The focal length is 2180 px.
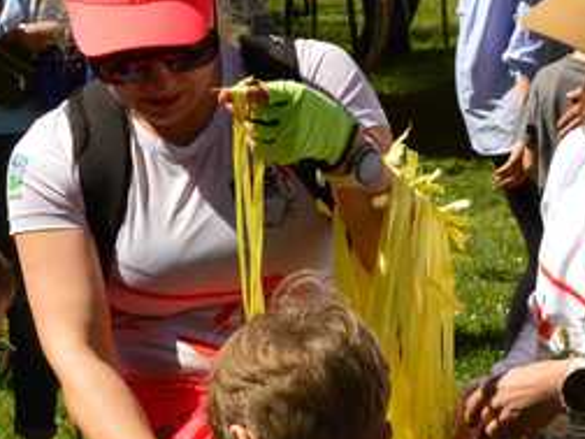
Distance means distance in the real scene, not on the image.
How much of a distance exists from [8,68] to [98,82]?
3071mm

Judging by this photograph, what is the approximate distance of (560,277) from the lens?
327 cm

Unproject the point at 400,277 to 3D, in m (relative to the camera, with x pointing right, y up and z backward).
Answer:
(0.17, -0.09, -3.47)

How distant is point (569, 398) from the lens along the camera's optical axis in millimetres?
3007

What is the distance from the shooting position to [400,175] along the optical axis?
11.4 ft

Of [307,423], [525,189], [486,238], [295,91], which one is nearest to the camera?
[307,423]

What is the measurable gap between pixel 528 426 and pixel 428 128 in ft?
36.3

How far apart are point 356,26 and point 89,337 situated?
49.0 feet

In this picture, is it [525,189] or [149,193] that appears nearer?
[149,193]

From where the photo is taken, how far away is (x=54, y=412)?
673cm

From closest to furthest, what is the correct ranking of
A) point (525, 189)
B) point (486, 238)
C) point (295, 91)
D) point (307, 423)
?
point (307, 423) < point (295, 91) < point (525, 189) < point (486, 238)

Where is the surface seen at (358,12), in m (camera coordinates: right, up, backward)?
(0.59, 1.86, -19.72)

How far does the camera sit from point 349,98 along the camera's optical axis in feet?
11.4

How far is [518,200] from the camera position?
755 centimetres

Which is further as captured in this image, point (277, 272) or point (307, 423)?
point (277, 272)

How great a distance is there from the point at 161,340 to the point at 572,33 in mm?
819

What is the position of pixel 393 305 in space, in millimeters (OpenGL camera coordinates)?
(160, -137, -3470)

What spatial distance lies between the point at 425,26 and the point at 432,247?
1540 centimetres

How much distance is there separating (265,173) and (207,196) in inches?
3.9

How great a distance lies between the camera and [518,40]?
8349mm

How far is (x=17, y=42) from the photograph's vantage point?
6.55 metres

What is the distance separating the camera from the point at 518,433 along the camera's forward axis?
3.08 m

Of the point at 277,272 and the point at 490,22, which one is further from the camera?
the point at 490,22
